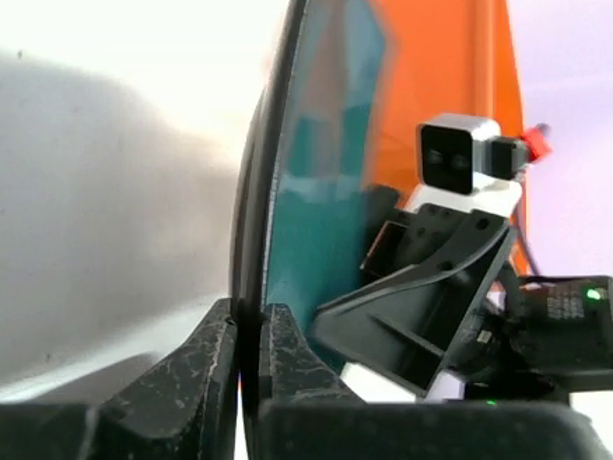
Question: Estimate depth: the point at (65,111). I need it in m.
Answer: 0.263 meters.

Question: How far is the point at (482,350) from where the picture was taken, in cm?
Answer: 35.0 centimeters.

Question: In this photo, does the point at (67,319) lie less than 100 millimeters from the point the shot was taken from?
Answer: No.

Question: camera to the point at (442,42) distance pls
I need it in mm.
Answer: 439 millimeters.

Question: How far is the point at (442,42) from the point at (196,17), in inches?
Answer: 7.6 inches.

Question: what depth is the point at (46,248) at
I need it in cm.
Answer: 24.8 centimeters.

